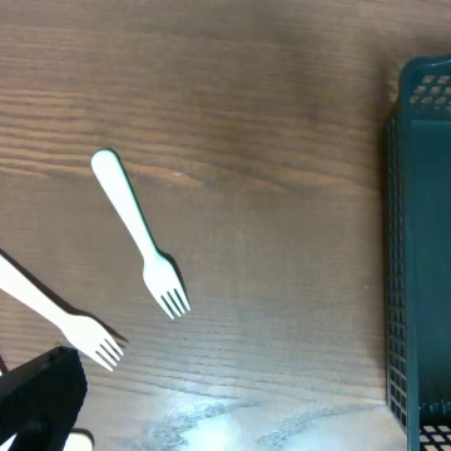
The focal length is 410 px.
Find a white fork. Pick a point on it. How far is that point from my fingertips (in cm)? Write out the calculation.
Where the fingertips would meet: pixel (263, 370), depth ≈ 9.5 cm
White fork: pixel (159, 274), depth ≈ 34.5 cm
Forward = object depth − fingertip depth = 34.5 − 9.5 = 25.0 cm
Right of the fingertips ≈ -9.1 cm
Down from the fingertips ≈ 0.8 cm
Total distance = √(forward² + right² + down²) = √(25.0² + (-9.1)² + 0.8²) = 26.6 cm
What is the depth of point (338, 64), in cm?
38.2
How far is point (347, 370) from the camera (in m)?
0.35
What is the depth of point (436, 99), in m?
0.34
